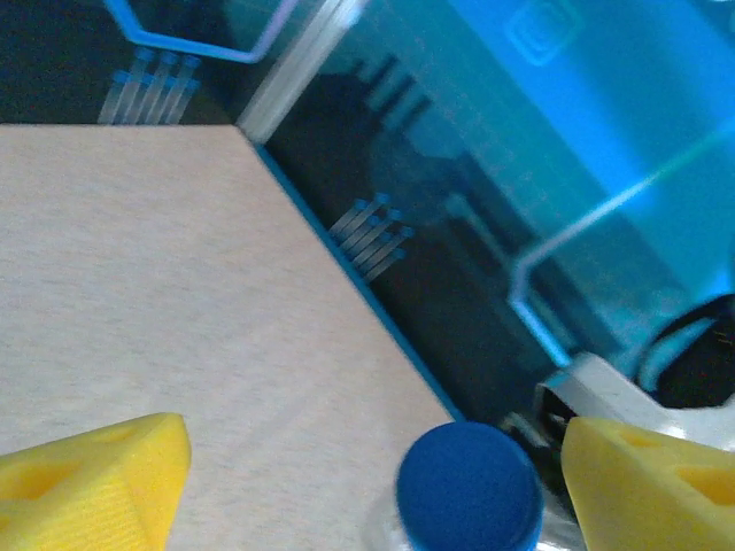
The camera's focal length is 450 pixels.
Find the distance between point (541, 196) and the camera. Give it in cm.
64 centimeters
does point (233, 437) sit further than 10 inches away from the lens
yes
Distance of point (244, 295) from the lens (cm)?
63 centimeters
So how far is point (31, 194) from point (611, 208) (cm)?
72 centimeters
